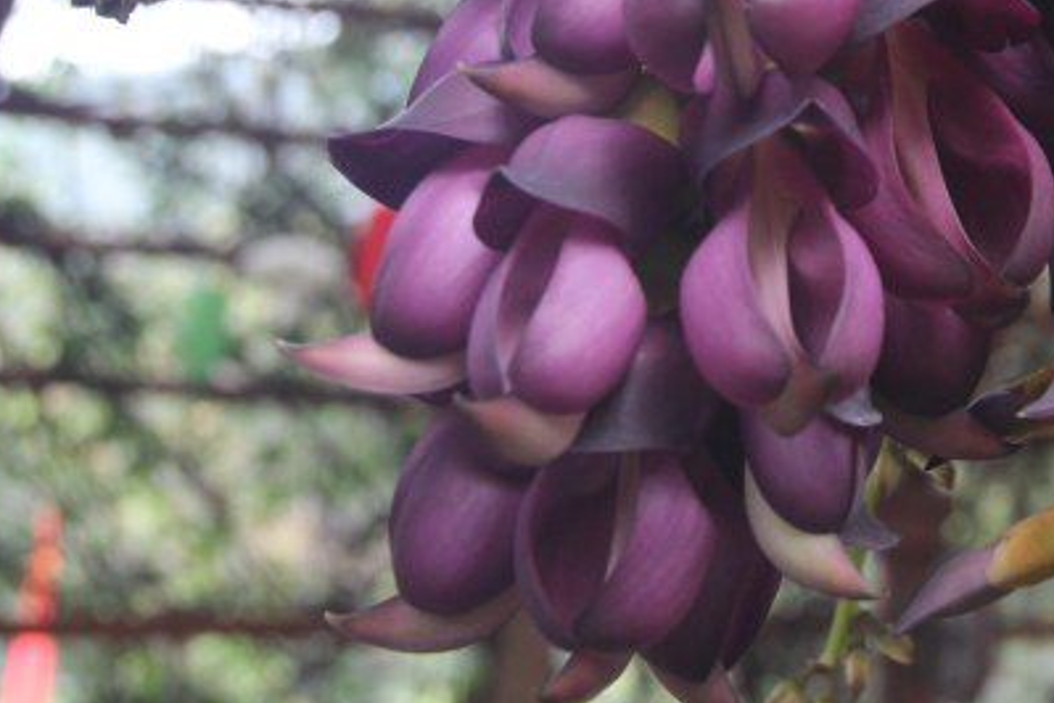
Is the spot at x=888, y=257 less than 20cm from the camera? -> no
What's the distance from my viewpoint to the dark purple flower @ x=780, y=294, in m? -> The camera is 0.402m from the dark purple flower @ x=780, y=294.
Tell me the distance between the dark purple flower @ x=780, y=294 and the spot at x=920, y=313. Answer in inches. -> About 1.0in.
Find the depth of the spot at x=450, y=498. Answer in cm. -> 41.3cm, roughly.
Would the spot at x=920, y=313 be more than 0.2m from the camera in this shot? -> yes
